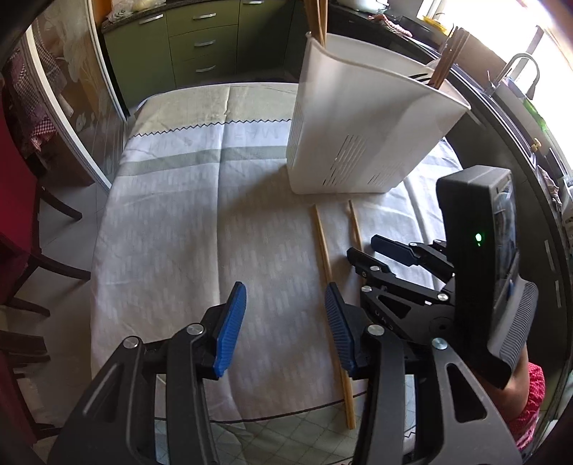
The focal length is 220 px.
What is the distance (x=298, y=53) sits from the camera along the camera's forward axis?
3.924 ft

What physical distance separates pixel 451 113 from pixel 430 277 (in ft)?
0.613

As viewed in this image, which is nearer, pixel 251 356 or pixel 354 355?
pixel 354 355

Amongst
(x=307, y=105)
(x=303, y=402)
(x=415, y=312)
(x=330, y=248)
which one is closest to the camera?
(x=415, y=312)

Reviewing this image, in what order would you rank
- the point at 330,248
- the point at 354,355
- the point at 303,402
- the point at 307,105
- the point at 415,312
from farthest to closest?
the point at 330,248 → the point at 303,402 → the point at 307,105 → the point at 415,312 → the point at 354,355

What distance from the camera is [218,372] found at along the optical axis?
66 mm

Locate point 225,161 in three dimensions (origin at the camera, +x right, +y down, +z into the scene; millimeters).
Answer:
(-69, -86, 242)

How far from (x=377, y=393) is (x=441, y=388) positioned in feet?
0.077

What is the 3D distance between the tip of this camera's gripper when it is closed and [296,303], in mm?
70

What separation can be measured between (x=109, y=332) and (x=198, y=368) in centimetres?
17.6

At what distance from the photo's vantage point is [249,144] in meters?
0.257

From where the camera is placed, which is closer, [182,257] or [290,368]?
[290,368]

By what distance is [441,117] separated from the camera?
5.01 inches

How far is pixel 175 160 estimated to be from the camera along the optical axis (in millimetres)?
234

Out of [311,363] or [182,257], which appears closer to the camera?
[311,363]

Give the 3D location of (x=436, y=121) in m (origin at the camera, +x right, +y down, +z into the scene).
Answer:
(0.126, -0.094, 0.132)

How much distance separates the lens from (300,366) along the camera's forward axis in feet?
0.564

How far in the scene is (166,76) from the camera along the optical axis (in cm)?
106.8

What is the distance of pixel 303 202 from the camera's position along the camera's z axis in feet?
0.769

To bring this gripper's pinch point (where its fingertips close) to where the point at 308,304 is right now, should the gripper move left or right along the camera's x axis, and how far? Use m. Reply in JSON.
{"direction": "right", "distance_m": 0.022}

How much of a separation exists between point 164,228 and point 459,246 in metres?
0.238

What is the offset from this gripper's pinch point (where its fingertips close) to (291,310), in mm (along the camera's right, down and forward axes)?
(6, 34, 60)

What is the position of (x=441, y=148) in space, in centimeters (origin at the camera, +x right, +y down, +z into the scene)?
(30.9, -17.1, 33.1)

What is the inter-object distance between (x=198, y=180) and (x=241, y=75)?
5.503 feet

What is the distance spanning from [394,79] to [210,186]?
0.660ft

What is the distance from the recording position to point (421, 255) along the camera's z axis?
0.172 m

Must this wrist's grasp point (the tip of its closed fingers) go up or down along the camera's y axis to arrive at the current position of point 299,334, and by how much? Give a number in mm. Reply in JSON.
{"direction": "down", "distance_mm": 55}
